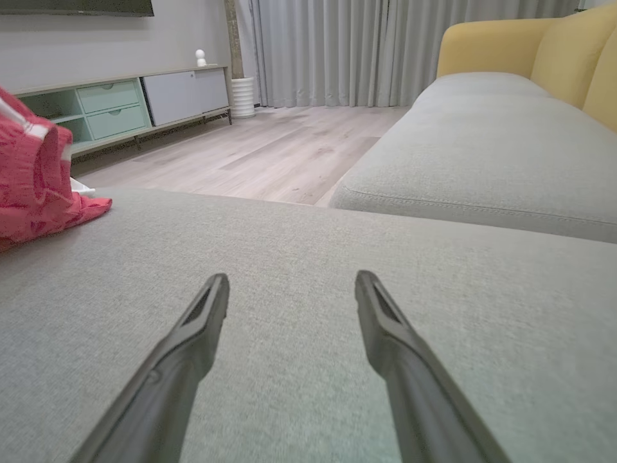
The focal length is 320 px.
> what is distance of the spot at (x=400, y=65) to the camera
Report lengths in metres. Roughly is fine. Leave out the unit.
3.3
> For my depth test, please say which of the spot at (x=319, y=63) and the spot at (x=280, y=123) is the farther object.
spot at (x=319, y=63)
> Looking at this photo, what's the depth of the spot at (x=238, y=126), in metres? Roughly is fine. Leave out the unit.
3.0
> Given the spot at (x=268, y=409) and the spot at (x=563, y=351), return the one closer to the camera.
spot at (x=268, y=409)
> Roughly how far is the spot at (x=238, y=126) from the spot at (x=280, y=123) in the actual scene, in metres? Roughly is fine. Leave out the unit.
0.4
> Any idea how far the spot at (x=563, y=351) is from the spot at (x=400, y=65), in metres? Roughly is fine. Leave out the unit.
3.6
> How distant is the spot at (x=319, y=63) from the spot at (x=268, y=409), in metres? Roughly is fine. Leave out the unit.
3.9
